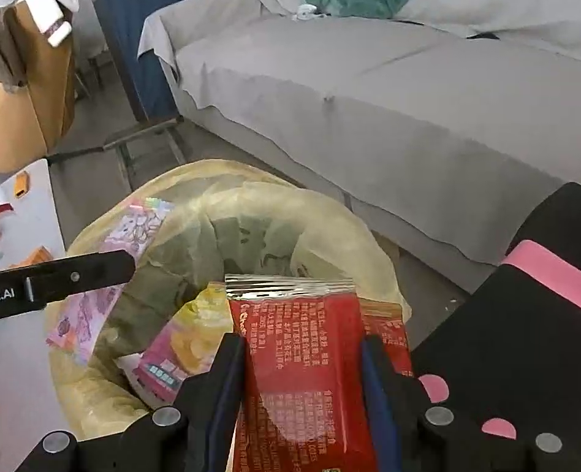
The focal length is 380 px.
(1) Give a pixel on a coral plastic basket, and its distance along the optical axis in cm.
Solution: Can't see any coral plastic basket
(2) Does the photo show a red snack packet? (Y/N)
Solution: Y
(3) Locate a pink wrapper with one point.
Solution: (89, 317)
